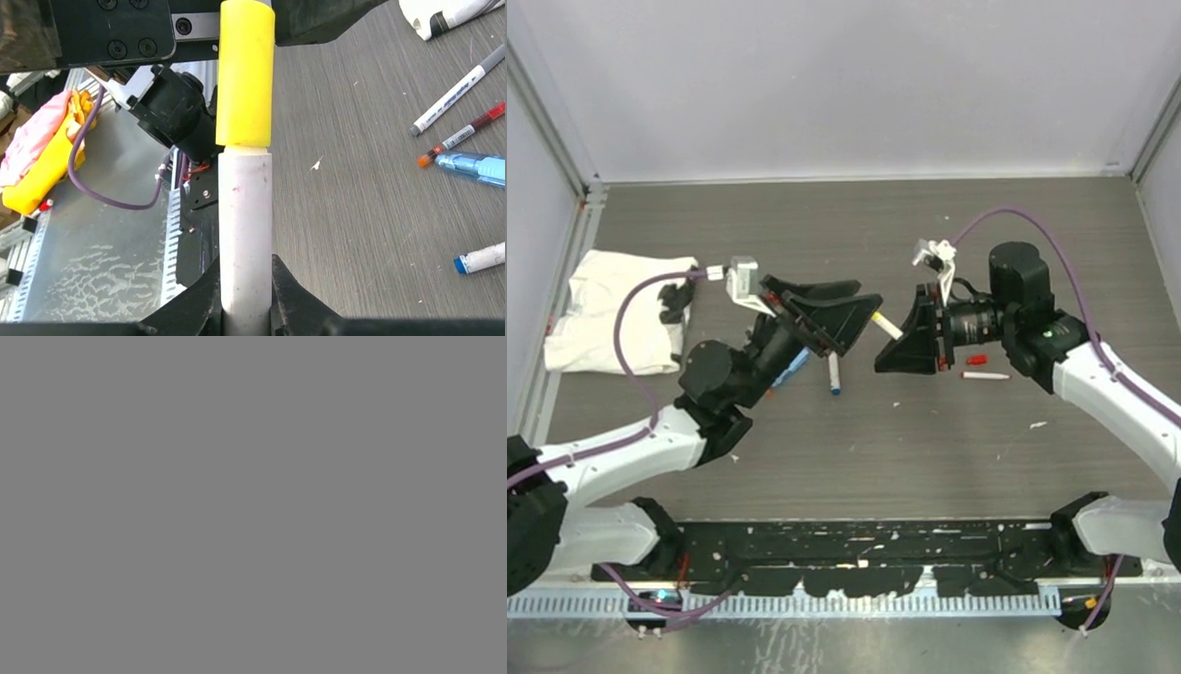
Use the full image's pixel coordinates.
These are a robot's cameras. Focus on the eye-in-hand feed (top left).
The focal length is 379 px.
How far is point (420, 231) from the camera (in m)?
0.35
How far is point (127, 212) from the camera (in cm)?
62.2
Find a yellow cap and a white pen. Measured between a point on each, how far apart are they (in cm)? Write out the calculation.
Yellow cap: at (245, 73), depth: about 8.0 cm
White pen: at (245, 219), depth: about 8.4 cm
Offset in the image plane: about 3.1 cm
Depth offset = 8.4 - 8.0 = 0.4 cm
Straight-line distance = sqrt(offset in the image plane^2 + depth offset^2) = sqrt(3.1^2 + 0.4^2) = 3.1 cm
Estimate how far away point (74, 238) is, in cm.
67.8
